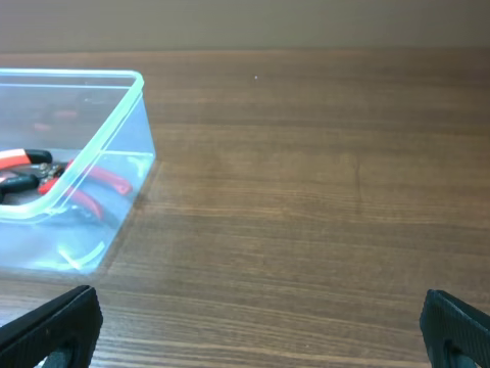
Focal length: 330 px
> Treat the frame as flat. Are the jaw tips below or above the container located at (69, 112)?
below
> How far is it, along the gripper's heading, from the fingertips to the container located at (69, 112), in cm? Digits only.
29.7
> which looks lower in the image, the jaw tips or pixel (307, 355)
pixel (307, 355)
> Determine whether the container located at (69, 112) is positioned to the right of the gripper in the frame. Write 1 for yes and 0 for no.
0
